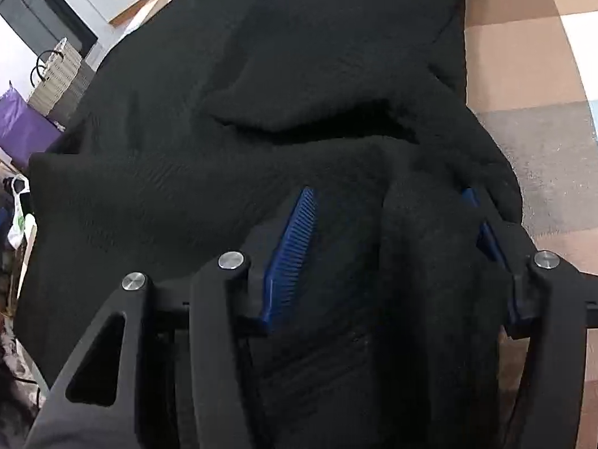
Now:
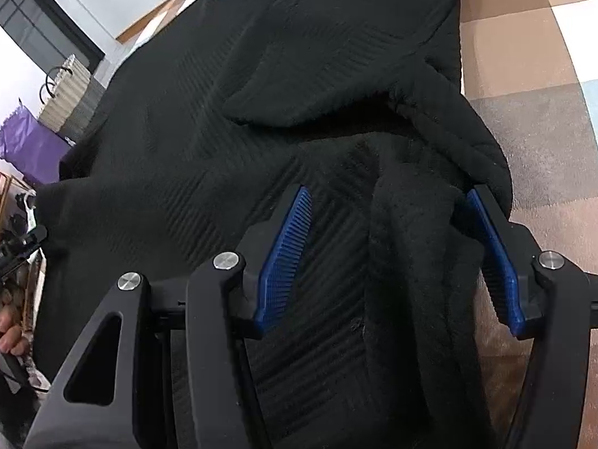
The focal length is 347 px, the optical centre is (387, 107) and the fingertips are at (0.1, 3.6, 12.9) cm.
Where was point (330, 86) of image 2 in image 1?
[325, 89]
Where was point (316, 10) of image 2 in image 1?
[312, 4]
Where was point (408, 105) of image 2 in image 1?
[410, 115]
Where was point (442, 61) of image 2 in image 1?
[445, 69]
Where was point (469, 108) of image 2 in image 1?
[474, 122]
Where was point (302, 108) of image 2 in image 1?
[294, 110]
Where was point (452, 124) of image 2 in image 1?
[455, 138]
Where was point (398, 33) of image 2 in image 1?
[398, 36]
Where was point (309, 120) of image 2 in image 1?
[301, 123]
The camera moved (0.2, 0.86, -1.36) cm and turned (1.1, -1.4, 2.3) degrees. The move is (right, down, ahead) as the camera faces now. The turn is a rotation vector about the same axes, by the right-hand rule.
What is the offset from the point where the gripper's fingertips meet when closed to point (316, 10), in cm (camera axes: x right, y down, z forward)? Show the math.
Same point in image 1: (312, 4)
Lens distortion: small
Corrected for the turn = (312, 4) rotated by (-1.1, 1.4, -2.3) degrees = (317, 15)
Shift in y = 15 - 10 = 5 px, too small to triangulate
Depth by eye ≈ 27.2 cm
Right of the camera ≈ -5.8 cm
Down from the camera ≈ -7.9 cm
From the fingertips = (right, down, depth) - fingertips = (-5.8, -7.9, 27.2) - (0.1, 3.6, 12.9) = (-5.9, -11.5, 14.3) cm
Between the fingers? no
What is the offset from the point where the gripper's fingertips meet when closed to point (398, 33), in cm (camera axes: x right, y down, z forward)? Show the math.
Same point in image 1: (398, 36)
Lens distortion: small
Corrected for the turn = (398, 36) rotated by (-1.1, 1.4, -2.3) degrees = (404, 42)
Shift in y = 42 - 33 = 9 px, too small to triangulate
Depth by eye ≈ 21.6 cm
Right of the camera = (x - centre x) * depth / focal length = (398 - 387) * 21.6 / 347 = 0.7 cm
Down from the camera = (y - centre y) * depth / focal length = (33 - 107) * 21.6 / 347 = -4.6 cm
From the fingertips = (right, down, depth) - fingertips = (0.7, -4.6, 21.6) - (0.1, 3.6, 12.9) = (0.6, -8.2, 8.7) cm
Between the fingers? no
